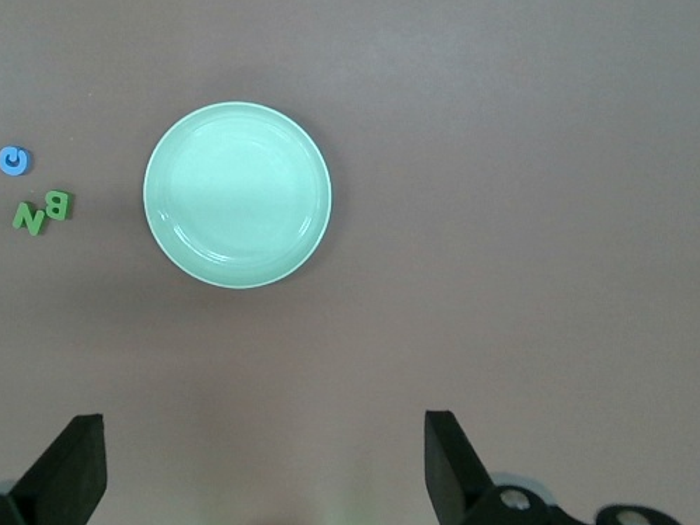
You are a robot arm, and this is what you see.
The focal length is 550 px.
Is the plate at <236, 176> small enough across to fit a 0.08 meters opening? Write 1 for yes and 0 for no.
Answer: 0
